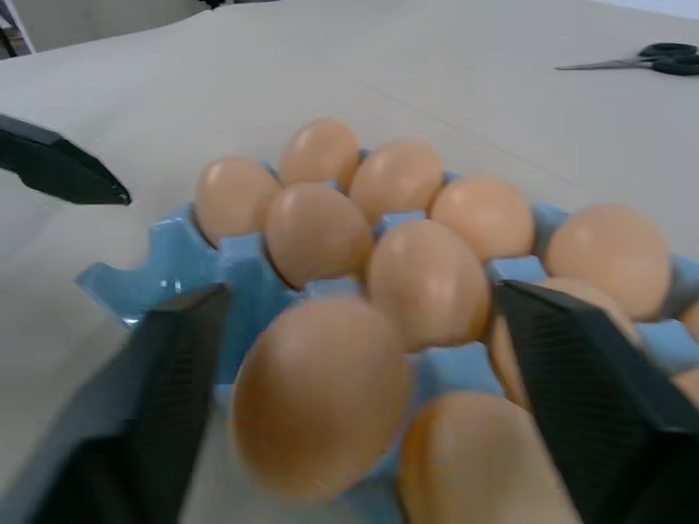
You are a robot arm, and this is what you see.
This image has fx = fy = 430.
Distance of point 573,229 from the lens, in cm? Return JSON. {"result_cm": 17.0}
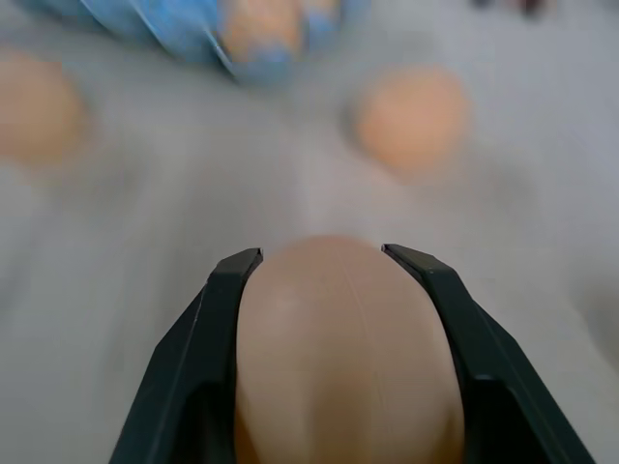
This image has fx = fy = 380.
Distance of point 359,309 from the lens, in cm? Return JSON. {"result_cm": 6.3}
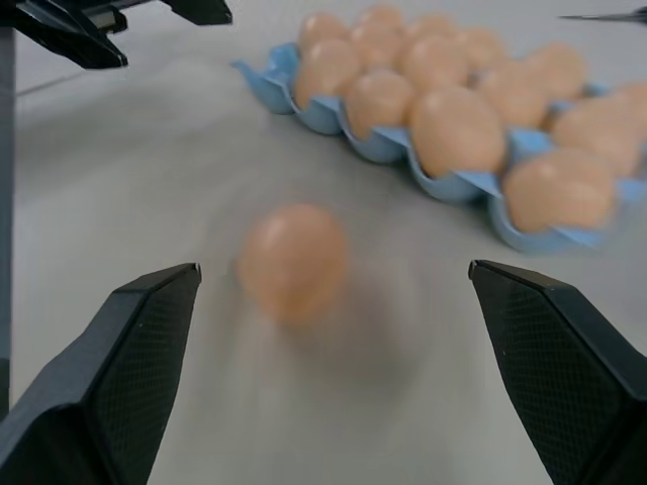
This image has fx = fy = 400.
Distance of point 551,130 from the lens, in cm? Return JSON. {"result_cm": 20.0}
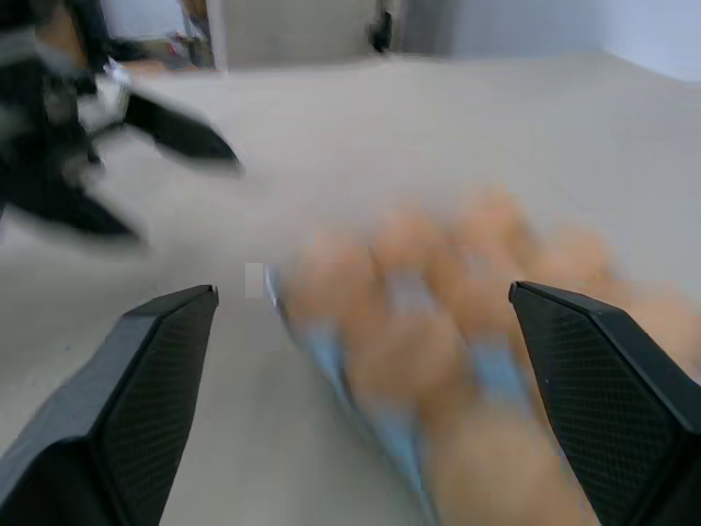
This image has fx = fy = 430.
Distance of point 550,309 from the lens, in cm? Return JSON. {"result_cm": 8.6}
